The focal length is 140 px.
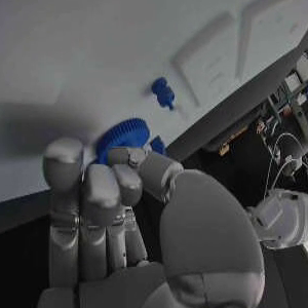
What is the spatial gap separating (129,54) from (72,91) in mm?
36

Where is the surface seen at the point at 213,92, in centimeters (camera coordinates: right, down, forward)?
(7.3, -6.3, 16.2)

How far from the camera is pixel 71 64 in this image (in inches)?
2.23

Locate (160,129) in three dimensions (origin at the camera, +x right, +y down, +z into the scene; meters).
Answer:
(0.009, -0.027, 0.196)

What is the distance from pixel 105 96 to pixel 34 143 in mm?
56

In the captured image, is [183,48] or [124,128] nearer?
[183,48]

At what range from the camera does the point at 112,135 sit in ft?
0.40

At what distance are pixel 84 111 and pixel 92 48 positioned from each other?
0.129ft

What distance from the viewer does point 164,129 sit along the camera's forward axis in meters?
0.20

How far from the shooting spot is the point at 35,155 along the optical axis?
83 millimetres

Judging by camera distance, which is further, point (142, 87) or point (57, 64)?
point (142, 87)

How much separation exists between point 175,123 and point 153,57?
12.6 centimetres

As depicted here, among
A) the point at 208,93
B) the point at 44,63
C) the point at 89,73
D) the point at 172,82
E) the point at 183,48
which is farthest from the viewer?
the point at 208,93

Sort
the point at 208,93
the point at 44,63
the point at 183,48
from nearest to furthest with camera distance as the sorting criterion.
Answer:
the point at 44,63
the point at 183,48
the point at 208,93

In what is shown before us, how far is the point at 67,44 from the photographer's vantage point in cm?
4.8

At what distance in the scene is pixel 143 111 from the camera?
0.13m

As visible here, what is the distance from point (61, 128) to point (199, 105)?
157 mm

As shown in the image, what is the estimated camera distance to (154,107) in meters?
0.14

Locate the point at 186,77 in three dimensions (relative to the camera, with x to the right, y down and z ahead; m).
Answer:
(0.027, -0.052, 0.110)

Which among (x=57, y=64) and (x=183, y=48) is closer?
(x=57, y=64)

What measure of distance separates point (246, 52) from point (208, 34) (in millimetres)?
76

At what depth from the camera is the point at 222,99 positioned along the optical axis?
8.73 inches

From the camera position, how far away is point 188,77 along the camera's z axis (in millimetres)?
110
